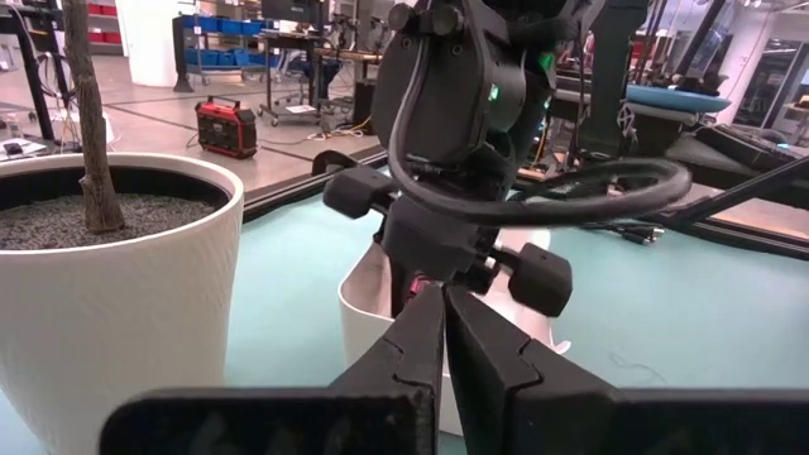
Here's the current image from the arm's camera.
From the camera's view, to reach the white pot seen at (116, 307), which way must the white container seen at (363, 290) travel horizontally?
left
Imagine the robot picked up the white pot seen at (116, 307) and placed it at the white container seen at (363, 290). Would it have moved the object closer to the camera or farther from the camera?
farther
